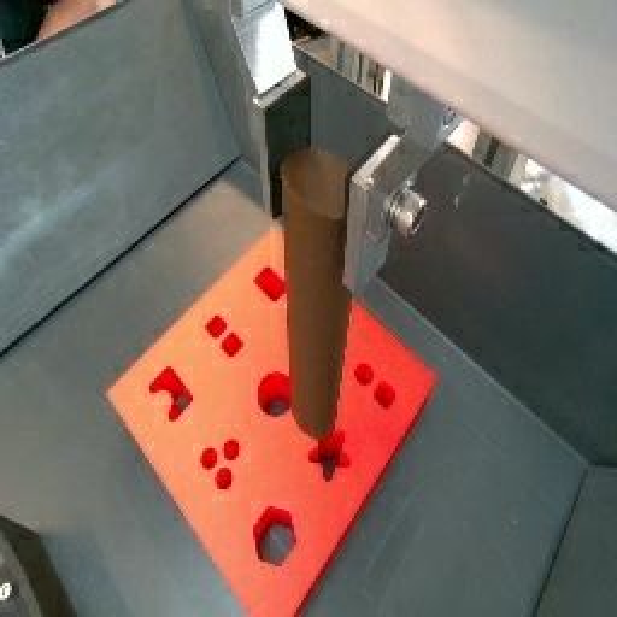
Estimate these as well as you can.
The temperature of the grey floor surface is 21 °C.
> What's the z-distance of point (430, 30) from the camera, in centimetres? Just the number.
6.7
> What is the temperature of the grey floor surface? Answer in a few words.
21 °C
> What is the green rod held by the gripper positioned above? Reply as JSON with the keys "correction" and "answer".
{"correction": "The rod is brown, not green.", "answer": "a red board with holes"}
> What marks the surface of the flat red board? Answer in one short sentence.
It is marked by cut-out holes in a variety of shapes.
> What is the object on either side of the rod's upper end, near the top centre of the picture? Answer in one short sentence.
It is a metal gripper with two jaws.
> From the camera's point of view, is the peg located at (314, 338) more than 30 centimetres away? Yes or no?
no
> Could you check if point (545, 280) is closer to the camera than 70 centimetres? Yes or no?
yes
